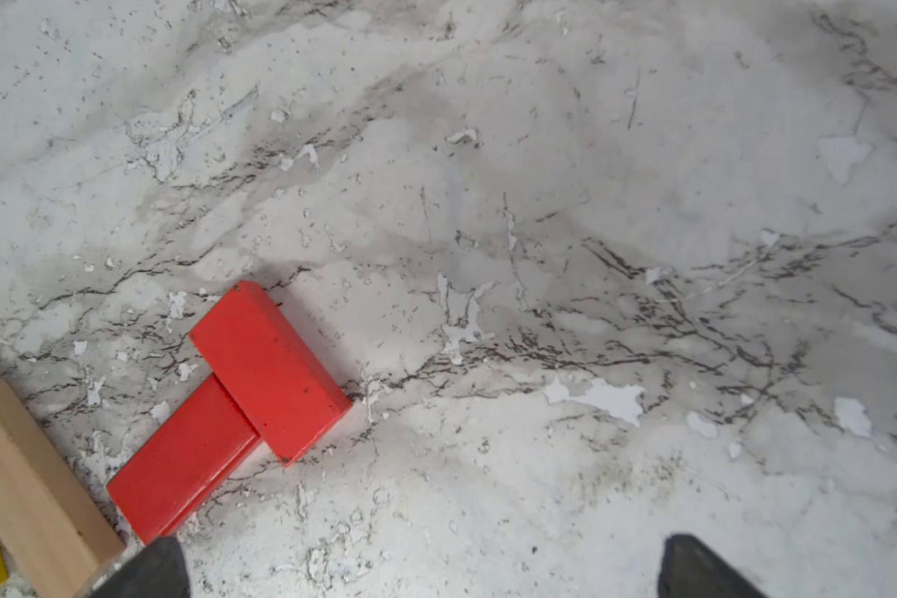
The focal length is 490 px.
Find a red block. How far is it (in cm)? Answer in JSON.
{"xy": [262, 360], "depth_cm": 18.1}
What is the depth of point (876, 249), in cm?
16.2
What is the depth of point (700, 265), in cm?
17.1
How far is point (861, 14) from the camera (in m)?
0.166
